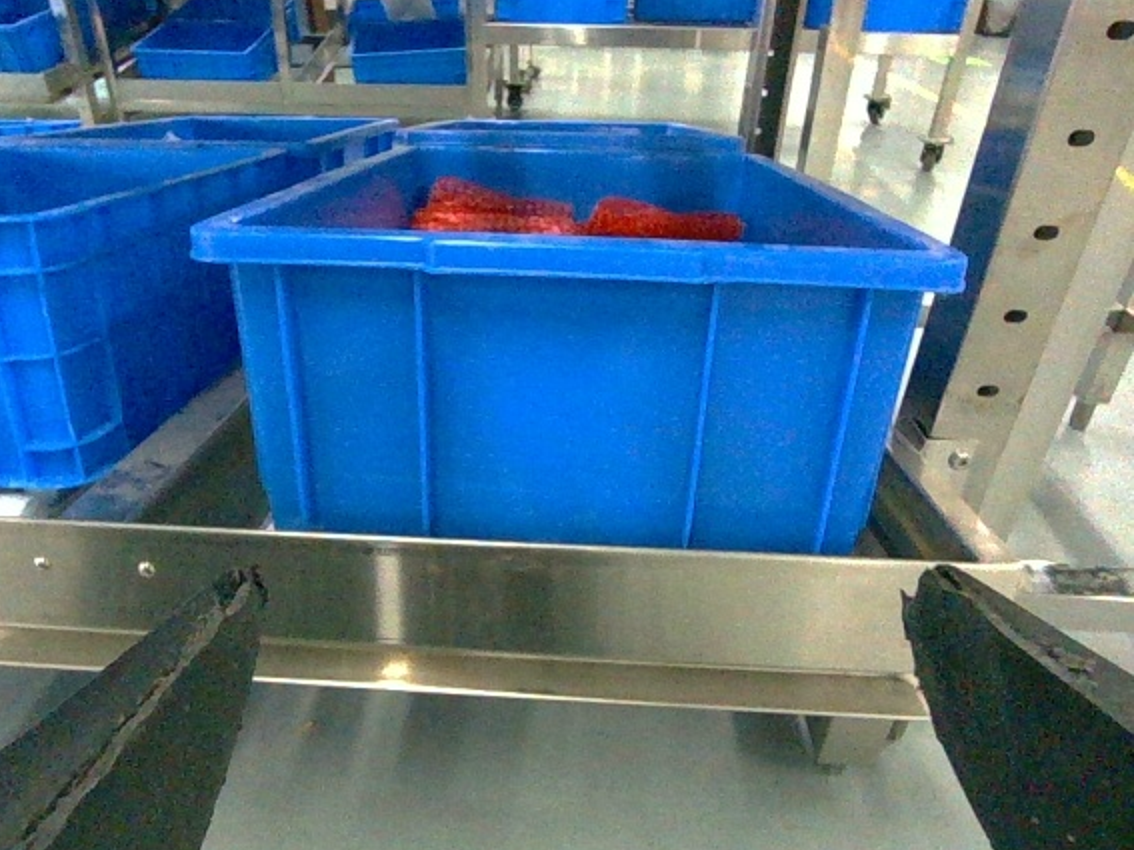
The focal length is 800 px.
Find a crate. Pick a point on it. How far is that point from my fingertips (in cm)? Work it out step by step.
Where the fingertips would meet: at (578, 591), depth ≈ 10.1 cm
Crate: at (575, 355), depth ≈ 37.9 cm
Ahead = object depth - fingertip depth = 37.9 - 10.1 = 27.8 cm
Right of the fingertips ≈ 2.3 cm
Down from the fingertips ≈ -4.9 cm
Total distance = √(ahead² + right² + down²) = √(27.8² + 2.3² + (-4.9)²) = 28.3 cm
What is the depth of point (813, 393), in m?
0.379
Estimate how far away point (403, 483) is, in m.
0.421
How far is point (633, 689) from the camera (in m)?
0.420
